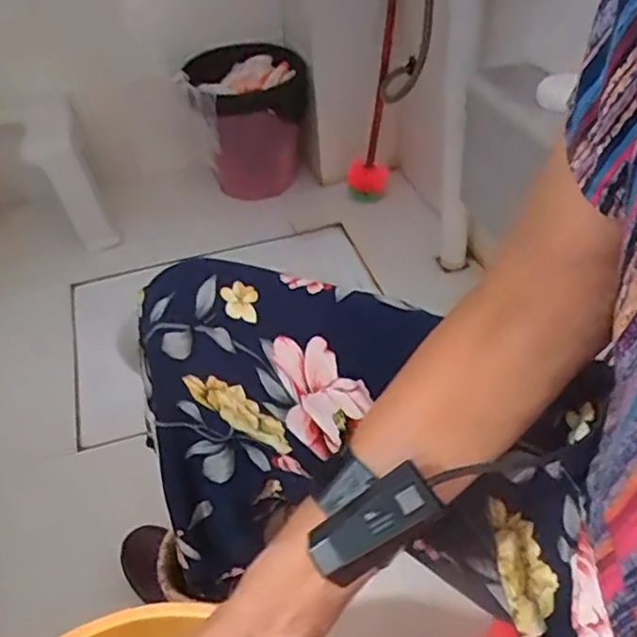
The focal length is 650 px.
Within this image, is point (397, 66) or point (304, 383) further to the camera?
point (397, 66)

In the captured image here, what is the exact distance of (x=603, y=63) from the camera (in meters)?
0.261

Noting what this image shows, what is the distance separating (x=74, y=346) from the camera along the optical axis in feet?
4.778

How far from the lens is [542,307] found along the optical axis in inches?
13.47

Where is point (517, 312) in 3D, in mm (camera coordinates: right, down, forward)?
(107, -3, 347)

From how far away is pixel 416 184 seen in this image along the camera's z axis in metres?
1.335

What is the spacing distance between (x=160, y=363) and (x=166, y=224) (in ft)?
3.469

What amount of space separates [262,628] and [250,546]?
23.9 cm

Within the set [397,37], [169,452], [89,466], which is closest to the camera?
[169,452]

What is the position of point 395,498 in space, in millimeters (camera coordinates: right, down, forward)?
(39, 92, 329)

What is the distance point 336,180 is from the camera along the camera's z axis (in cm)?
162.8

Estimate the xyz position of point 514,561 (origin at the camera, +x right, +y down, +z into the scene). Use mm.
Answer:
(125, 154, 409)

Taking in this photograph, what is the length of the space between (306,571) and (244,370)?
0.151m

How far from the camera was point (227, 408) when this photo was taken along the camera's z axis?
1.611 ft

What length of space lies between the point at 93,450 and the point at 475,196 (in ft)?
2.405

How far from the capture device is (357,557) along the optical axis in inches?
12.73

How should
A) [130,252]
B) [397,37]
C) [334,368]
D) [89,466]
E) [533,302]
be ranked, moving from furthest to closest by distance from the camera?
1. [130,252]
2. [397,37]
3. [89,466]
4. [334,368]
5. [533,302]

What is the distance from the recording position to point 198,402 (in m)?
0.502

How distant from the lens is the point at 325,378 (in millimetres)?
451

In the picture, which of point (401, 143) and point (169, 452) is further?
point (401, 143)

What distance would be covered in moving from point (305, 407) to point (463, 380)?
0.435 ft

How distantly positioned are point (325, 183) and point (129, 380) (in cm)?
69.6

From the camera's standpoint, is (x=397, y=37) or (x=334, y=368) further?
(x=397, y=37)
